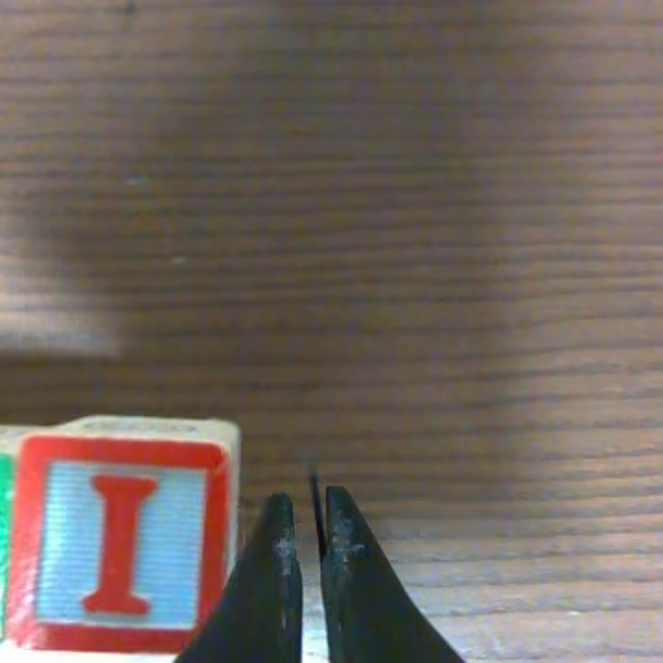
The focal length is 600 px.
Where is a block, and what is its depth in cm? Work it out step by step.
Pixel: (124, 523)
Edge pixels: (12, 529), (231, 539)
Apparent size = √((231 − 12)² + (539 − 529)²) = 219 px
True size ≈ 3.0 cm
Distance from the camera = focal length × true size ÷ apparent size = 600 × 3.0 ÷ 219 = 8.2 cm
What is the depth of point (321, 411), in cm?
11.7
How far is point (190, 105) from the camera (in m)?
0.12
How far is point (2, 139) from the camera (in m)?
0.12
